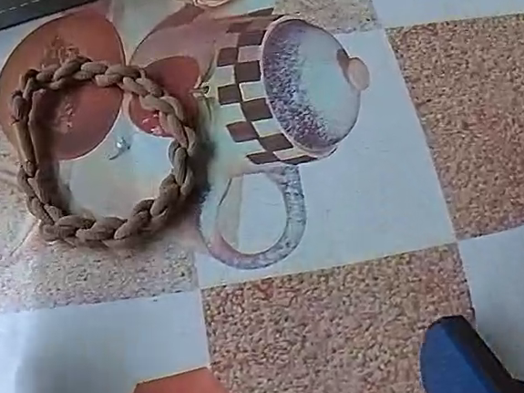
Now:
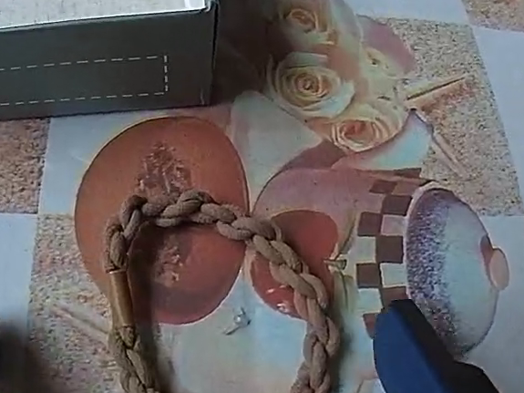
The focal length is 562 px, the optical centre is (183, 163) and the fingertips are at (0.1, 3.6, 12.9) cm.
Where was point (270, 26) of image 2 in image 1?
out of view
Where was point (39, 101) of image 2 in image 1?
out of view
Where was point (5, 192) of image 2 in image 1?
out of view
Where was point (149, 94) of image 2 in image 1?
out of view
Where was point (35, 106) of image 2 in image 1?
out of view
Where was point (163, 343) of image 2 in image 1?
[61, 174]
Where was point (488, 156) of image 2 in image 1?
out of view
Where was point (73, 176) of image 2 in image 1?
out of view
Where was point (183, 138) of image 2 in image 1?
[74, 27]
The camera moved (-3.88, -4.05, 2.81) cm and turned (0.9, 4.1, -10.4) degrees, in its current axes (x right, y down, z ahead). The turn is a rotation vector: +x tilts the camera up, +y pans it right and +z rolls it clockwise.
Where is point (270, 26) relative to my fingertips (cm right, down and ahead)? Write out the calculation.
In image 1: out of view, so can't triangulate
Estimated depth ≈ 15.9 cm
Right of the camera = (x - centre x) · depth / focal length = (270 - 183) · 15.9 / 562 = 2.5 cm
Down from the camera = (y - centre y) · depth / focal length = (26 - 163) · 15.9 / 562 = -3.9 cm
Offset = (right, down, depth) - fingertips = (2.5, -3.9, 15.9) - (0.1, 3.6, 12.9) = (2.4, -7.5, 3.0) cm
Would the fingertips close on that exact spot? no
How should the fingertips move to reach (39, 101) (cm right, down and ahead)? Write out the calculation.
In image 1: out of view, so can't triangulate
Estimated depth ≈ 13.7 cm
Right of the camera = (x - centre x) · depth / focal length = (39 - 183) · 13.7 / 562 = -3.5 cm
Down from the camera = (y - centre y) · depth / focal length = (101 - 163) · 13.7 / 562 = -1.5 cm
Offset = (right, down, depth) - fingertips = (-3.5, -1.5, 13.7) - (0.1, 3.6, 12.9) = (-3.6, -5.1, 0.8) cm
Would the fingertips close on that exact spot? no
